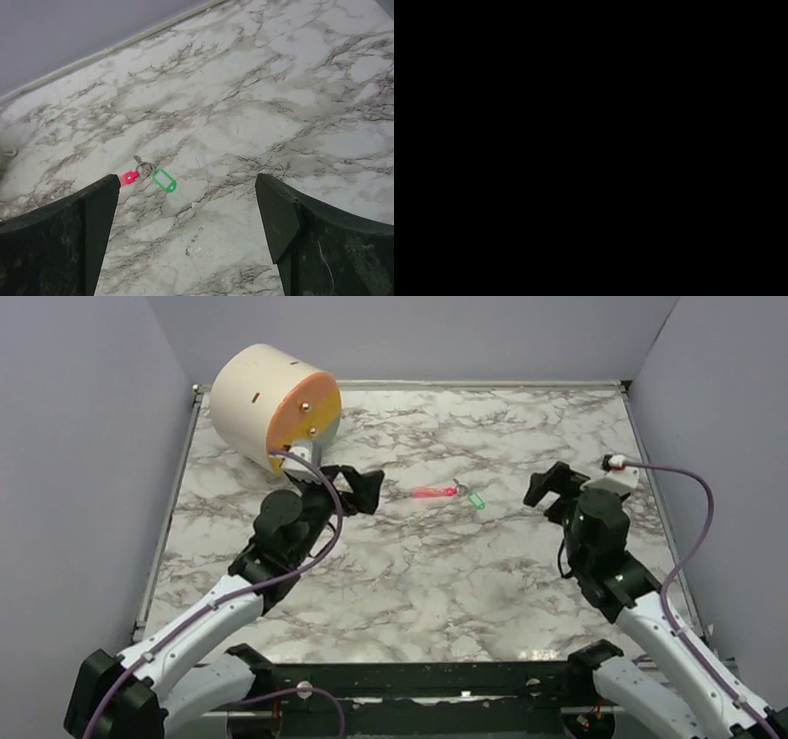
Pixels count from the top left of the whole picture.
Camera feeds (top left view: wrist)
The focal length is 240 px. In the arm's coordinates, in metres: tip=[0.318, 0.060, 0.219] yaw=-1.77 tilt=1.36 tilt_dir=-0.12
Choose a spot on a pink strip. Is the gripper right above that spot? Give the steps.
Pink strip: at (128, 179)
Spot straight below the gripper: (243, 227)
Offset right in the picture ≈ -0.183 m
Offset up in the picture ≈ 0.088 m
Picture right, in the arm's axes = (cos(yaw), sin(yaw)) = (cos(-1.77), sin(-1.77)) = (-0.198, -0.980)
Picture up, in the arm's axes = (-sin(yaw), cos(yaw)) = (0.980, -0.198)
Move = offset right × picture right + offset up × picture up = -0.183 × (-0.198, -0.980) + 0.088 × (0.980, -0.198) = (0.122, 0.162) m
New position = tip + move = (0.318, 0.060) + (0.122, 0.162) = (0.440, 0.222) m
Distance to move = √(0.122² + 0.162²) = 0.203 m
Lined up (within 0.02 m)? 0.203 ≥ 0.02, so no
